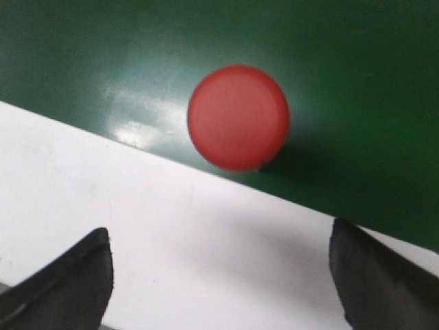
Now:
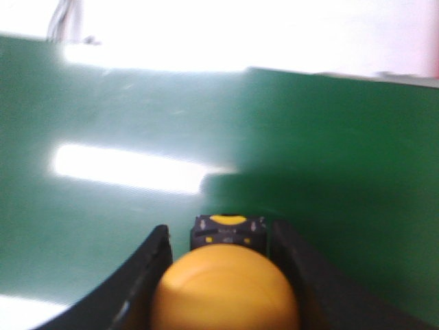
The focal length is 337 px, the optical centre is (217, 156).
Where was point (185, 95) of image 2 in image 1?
out of view
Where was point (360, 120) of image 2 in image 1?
out of view
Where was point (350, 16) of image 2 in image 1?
out of view
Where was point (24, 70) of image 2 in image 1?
out of view
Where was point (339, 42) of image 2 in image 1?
out of view
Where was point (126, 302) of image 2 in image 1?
on the gripper
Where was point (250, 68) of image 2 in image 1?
out of view
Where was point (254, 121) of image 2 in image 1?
out of view
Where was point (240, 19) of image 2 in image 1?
out of view
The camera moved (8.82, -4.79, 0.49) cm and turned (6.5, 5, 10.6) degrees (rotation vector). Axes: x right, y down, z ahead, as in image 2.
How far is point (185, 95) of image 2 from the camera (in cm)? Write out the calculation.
Same point in image 1: out of view, so can't triangulate
Depth by eye ≈ 19.8 cm
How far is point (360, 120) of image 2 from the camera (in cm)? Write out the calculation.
Same point in image 1: out of view, so can't triangulate
Depth by eye ≈ 19.3 cm
